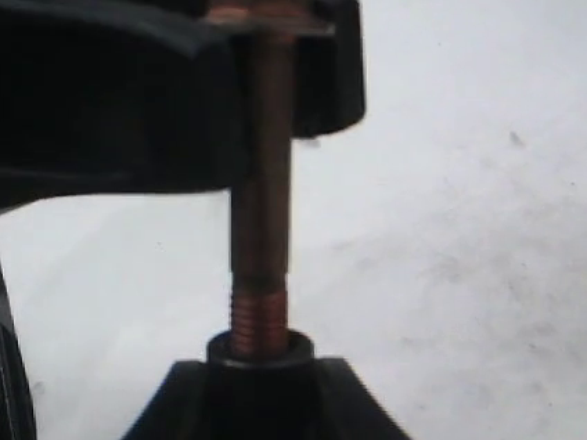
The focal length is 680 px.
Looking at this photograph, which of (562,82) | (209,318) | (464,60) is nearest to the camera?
(209,318)

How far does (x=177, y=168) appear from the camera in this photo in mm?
109

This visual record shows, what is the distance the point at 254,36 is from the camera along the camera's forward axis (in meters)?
0.10

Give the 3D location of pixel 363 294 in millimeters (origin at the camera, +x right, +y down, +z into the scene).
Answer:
(38, 40, 373)

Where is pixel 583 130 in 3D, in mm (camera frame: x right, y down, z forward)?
(169, -52, 410)

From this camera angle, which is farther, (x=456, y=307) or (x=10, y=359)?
(x=10, y=359)

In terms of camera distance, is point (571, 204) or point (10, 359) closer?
point (571, 204)

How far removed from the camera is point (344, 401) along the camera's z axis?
99 mm

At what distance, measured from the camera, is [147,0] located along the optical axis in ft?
0.48

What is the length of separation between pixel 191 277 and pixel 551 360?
0.715 feet

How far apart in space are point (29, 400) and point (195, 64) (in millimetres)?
359

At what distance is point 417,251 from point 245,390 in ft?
0.95

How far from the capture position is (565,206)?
37.2 cm

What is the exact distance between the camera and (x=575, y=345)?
0.31 metres

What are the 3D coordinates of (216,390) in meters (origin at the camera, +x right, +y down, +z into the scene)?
(-0.012, 0.027, 0.106)

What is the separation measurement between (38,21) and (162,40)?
2.5 centimetres

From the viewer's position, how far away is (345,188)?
0.44 metres

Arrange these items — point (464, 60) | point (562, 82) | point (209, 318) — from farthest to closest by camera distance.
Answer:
1. point (464, 60)
2. point (562, 82)
3. point (209, 318)

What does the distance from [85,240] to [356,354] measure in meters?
0.25

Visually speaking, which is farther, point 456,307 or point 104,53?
point 456,307

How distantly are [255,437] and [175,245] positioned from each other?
0.37m

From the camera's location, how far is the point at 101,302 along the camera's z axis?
17.49 inches

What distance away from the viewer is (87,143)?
0.403 feet
